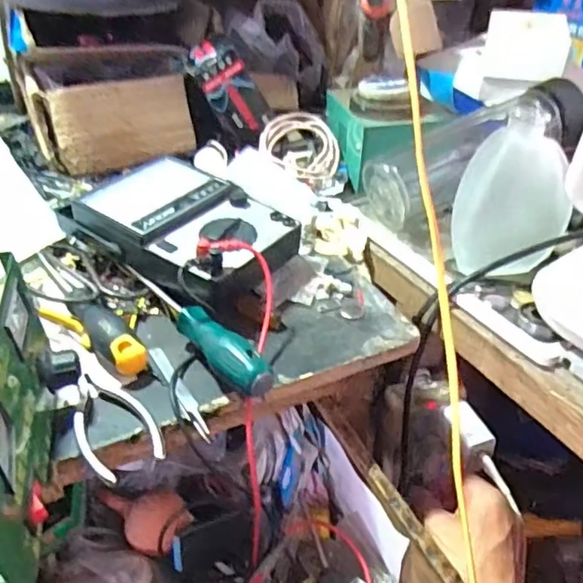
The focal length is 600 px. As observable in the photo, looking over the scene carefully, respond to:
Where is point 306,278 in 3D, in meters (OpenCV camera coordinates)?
(0.012, -0.011, 0.501)

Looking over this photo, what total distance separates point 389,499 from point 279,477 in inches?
5.15

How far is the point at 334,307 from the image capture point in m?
0.483

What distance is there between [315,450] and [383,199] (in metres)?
0.236

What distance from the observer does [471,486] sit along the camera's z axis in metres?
0.478

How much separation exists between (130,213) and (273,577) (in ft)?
1.014

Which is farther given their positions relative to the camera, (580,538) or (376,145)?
(580,538)

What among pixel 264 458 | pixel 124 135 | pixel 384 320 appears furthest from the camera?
pixel 124 135

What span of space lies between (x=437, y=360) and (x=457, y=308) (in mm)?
101

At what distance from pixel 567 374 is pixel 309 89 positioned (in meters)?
0.478

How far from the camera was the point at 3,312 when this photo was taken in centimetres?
31.9

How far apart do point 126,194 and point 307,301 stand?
176mm

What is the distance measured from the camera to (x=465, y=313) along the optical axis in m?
0.462

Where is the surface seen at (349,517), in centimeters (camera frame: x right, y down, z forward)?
(4.9, 18.9, 49.9)

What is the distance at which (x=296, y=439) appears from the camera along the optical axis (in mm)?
500

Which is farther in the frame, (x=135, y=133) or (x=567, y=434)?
(x=135, y=133)

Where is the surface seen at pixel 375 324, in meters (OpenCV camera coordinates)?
(0.066, 0.026, 0.466)

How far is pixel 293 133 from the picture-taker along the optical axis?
670 millimetres

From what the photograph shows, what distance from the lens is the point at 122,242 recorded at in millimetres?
473

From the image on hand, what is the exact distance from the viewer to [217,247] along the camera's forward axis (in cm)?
43.2

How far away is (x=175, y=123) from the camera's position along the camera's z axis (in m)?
0.643

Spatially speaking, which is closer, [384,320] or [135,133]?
[384,320]

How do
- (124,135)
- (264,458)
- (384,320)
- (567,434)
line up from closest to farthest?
1. (567,434)
2. (384,320)
3. (264,458)
4. (124,135)
